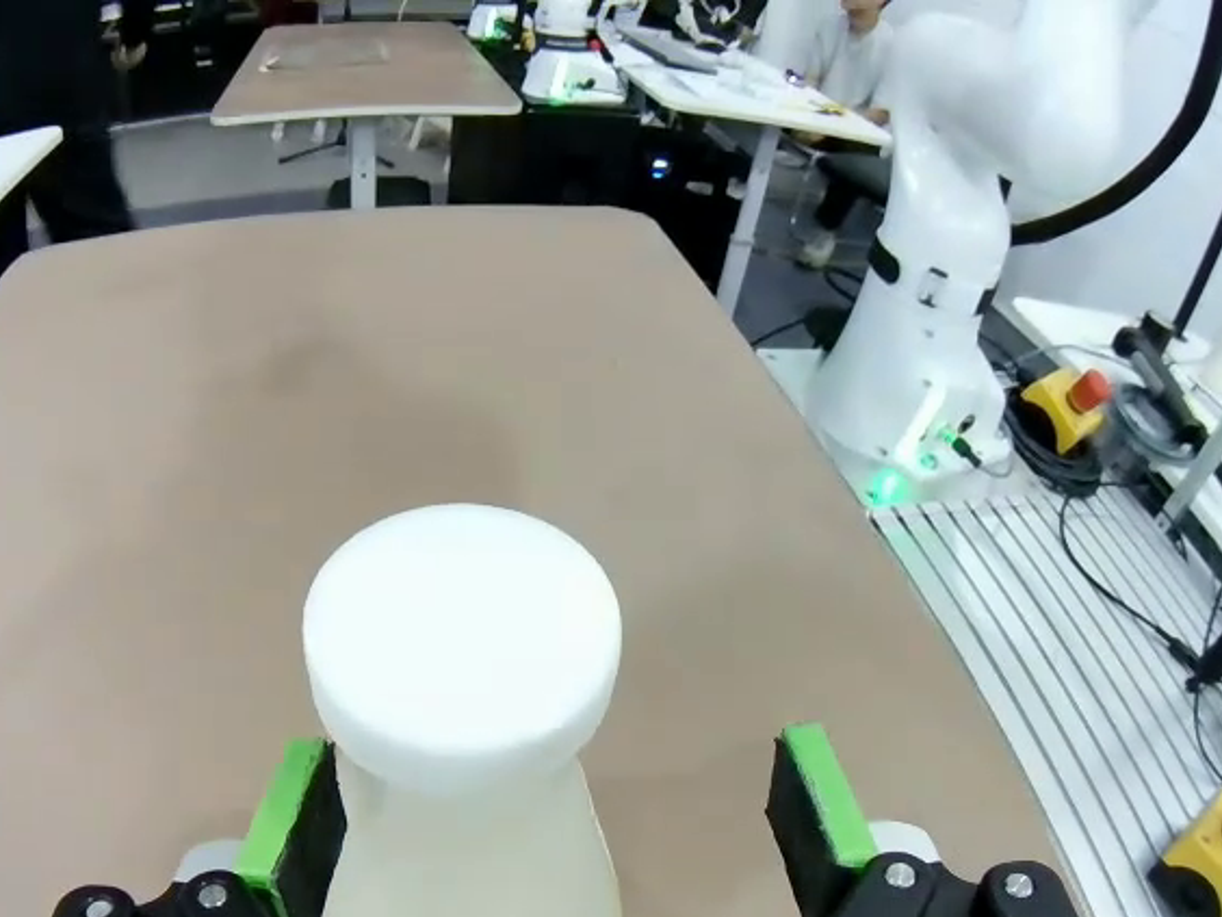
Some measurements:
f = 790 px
the white cap at (462,638) width: 5.0 cm
estimated depth of the white cap at (462,638): 12.0 cm
